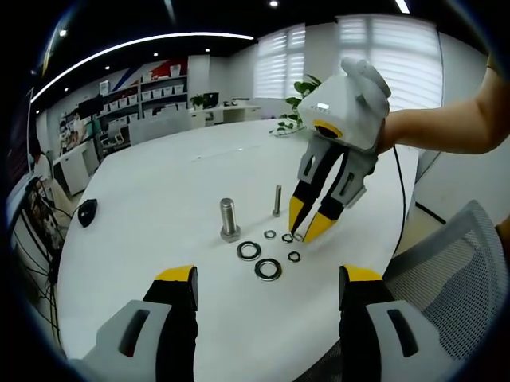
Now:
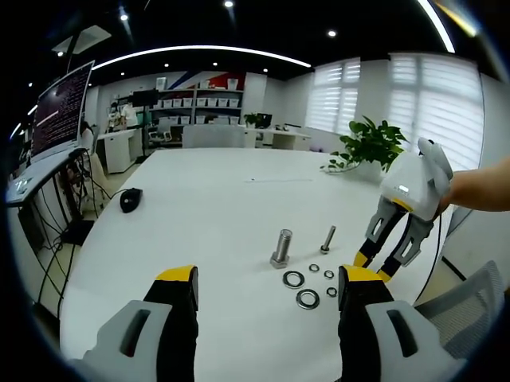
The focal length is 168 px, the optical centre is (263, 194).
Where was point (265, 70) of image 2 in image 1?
[207, 50]
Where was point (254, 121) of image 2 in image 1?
[201, 102]
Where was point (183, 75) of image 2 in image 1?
[125, 73]
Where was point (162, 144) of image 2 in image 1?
[115, 149]
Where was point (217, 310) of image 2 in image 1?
hidden
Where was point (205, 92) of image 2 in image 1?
[149, 85]
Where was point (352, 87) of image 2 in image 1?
[298, 52]
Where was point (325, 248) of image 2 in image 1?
[277, 211]
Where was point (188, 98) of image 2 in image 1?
[133, 95]
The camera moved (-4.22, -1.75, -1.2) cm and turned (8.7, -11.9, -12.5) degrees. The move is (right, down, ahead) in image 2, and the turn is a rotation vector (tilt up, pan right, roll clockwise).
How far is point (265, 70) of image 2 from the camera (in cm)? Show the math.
Match in image 1: (207, 50)
Lens distortion: too large to triangulate
Estimated depth ≈ 469.5 cm
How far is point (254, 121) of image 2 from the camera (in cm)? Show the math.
Match in image 1: (201, 102)
Lens distortion: too large to triangulate
Estimated depth ≈ 351.8 cm
